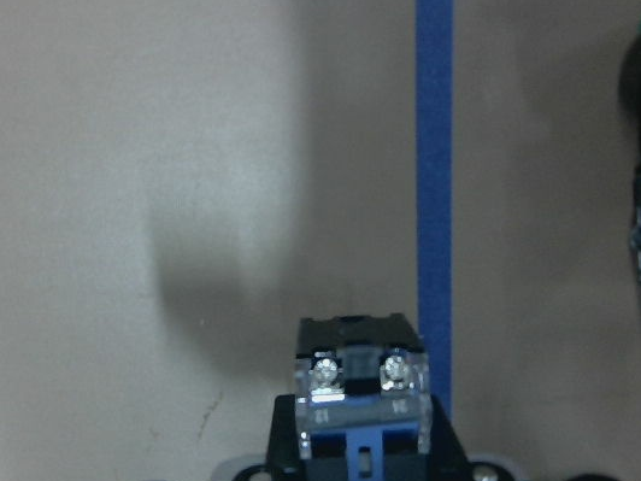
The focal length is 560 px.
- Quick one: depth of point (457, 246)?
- Approximately 16.3 centimetres.
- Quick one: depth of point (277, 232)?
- Approximately 16.1 centimetres.
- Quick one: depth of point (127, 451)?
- Approximately 17.5 centimetres.
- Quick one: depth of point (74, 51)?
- Approximately 14.7 centimetres.
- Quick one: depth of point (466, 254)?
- Approximately 16.4 centimetres.
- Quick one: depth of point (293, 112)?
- Approximately 15.3 centimetres.
